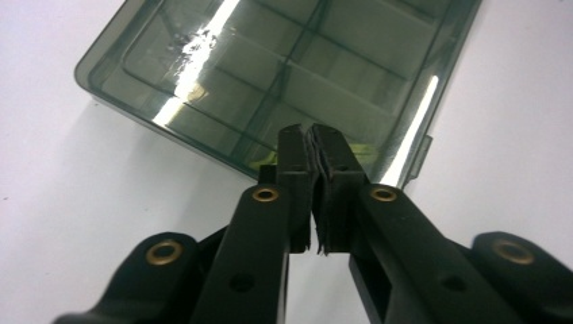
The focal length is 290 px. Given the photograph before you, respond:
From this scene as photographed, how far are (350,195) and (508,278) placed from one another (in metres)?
0.04

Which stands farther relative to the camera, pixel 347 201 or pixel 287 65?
pixel 287 65

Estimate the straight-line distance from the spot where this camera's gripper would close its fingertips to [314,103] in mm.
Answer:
65

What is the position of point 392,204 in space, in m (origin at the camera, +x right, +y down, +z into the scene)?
(0.027, 0.011, 0.073)

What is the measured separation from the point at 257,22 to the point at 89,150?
116 millimetres

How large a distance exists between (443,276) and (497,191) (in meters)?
0.15

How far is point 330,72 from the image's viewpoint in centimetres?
17.0

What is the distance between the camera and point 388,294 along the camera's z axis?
67 mm

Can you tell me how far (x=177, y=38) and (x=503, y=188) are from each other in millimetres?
205

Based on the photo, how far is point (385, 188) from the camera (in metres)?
0.08

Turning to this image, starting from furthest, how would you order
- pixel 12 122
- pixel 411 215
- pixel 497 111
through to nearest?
pixel 497 111
pixel 12 122
pixel 411 215

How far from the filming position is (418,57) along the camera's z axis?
0.18m

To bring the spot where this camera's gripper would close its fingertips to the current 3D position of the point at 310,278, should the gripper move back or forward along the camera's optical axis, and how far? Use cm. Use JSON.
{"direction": "forward", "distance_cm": 3.8}

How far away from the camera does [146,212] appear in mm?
148

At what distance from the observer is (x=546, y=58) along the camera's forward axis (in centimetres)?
18.9

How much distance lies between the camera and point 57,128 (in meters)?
0.15

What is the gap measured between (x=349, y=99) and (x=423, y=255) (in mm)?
125

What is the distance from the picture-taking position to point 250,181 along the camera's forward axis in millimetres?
156

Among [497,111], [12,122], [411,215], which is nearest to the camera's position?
[411,215]

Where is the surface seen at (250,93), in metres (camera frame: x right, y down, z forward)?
(-0.020, -0.038, 0.163)

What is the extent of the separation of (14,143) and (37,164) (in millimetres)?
16

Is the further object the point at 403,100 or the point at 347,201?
the point at 403,100

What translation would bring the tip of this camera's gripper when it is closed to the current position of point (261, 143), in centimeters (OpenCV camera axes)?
(-2.3, -1.2, 4.6)

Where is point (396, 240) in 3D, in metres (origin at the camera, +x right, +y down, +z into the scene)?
(0.023, 0.016, 0.061)

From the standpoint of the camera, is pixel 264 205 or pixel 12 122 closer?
pixel 264 205

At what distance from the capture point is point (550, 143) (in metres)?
0.18

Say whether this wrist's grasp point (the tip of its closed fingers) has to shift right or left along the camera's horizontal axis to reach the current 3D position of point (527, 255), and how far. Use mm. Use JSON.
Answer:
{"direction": "right", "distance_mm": 39}
